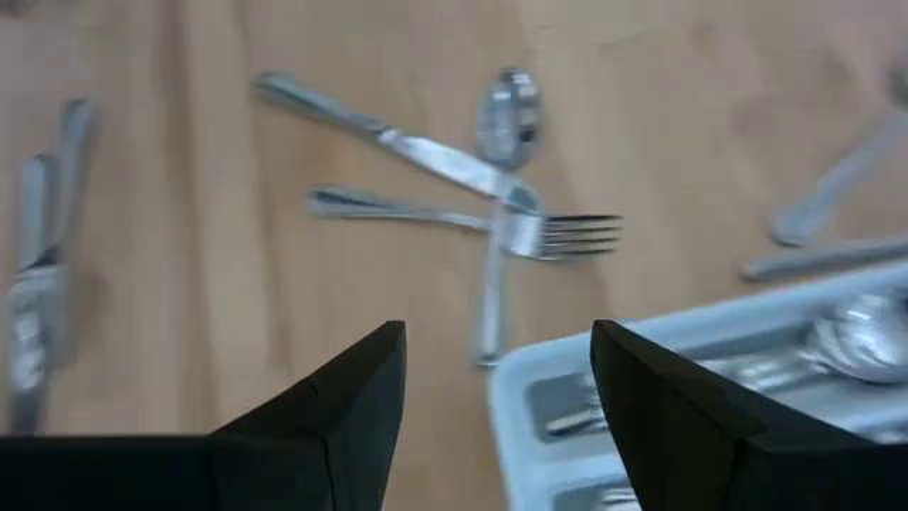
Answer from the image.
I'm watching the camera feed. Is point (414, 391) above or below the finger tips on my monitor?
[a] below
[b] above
a
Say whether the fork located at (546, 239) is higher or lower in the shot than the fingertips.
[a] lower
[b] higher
b
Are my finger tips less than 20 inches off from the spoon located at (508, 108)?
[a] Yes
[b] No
a
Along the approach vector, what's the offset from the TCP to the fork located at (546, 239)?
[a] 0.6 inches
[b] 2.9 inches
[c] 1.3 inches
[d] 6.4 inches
d
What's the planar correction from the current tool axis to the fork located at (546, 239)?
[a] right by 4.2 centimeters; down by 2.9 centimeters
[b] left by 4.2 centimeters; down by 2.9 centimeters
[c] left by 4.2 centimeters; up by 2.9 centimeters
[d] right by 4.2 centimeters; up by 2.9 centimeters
a
